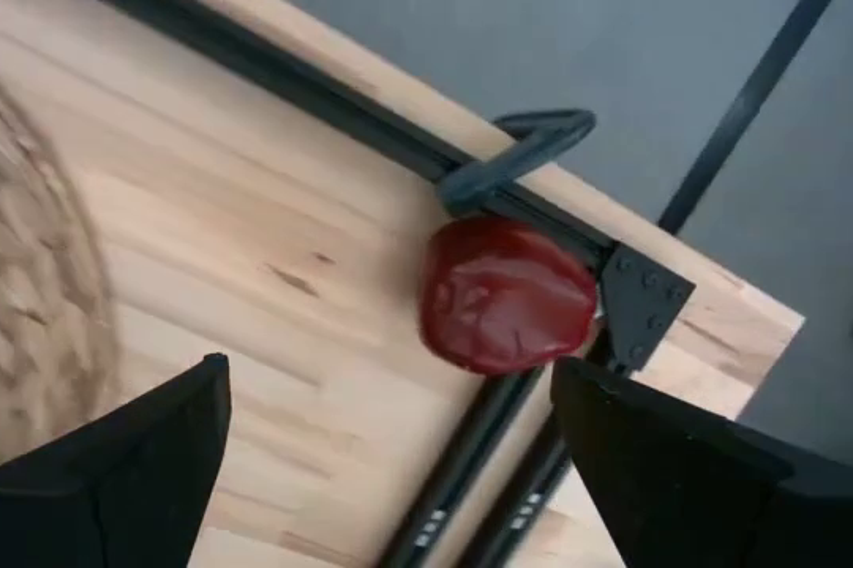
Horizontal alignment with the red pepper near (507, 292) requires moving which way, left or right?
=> Right.
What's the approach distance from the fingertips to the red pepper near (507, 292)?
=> Around 12.5 cm.
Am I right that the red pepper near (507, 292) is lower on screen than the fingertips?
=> No.
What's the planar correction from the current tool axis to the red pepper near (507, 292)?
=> 6.1 cm to the right; 3.0 cm down.
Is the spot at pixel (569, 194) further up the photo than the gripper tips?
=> Yes.
